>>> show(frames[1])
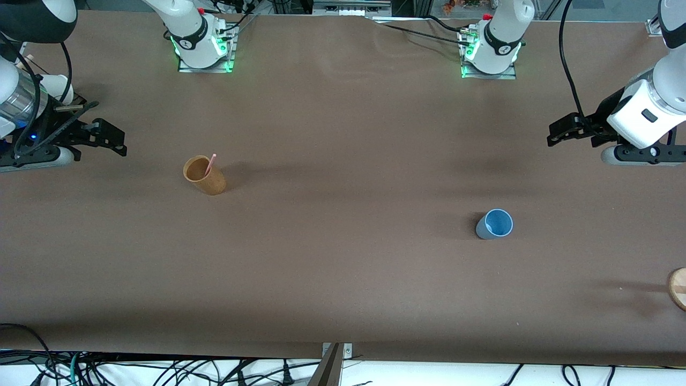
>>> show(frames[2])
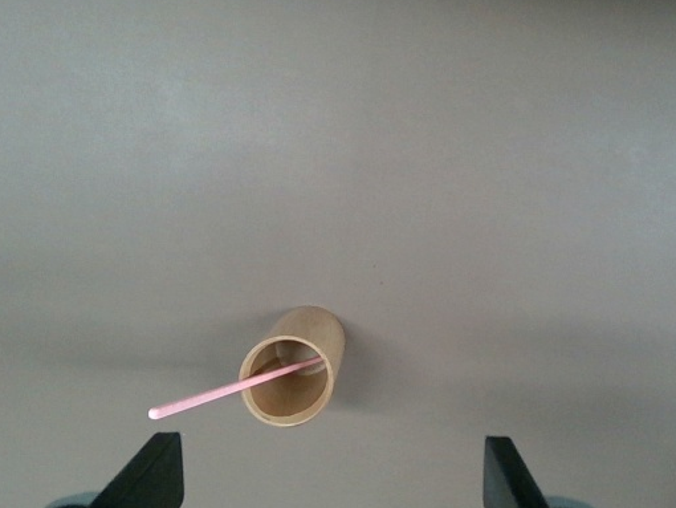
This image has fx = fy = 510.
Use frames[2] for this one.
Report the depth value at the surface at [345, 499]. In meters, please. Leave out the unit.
0.579

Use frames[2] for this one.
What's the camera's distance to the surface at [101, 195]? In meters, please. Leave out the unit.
0.561

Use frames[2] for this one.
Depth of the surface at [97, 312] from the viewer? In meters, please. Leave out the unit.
0.577

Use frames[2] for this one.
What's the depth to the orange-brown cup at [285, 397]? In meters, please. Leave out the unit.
0.490

